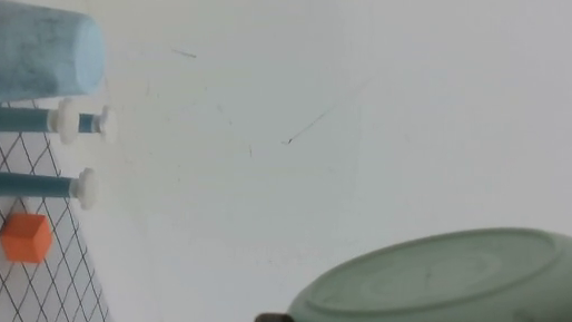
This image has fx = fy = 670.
From the lens, the orange cube at (25, 235) is about 0.68 m away.
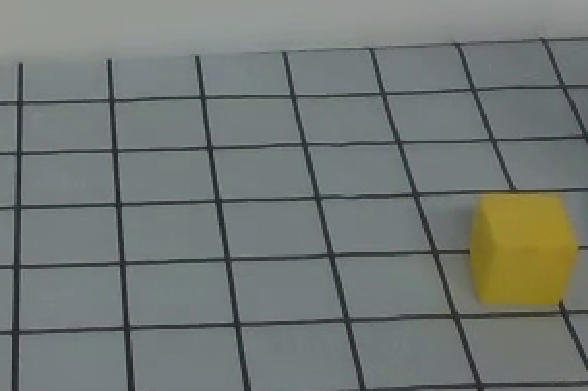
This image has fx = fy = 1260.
From the lens, the yellow block at (522, 241) is about 0.56 m away.
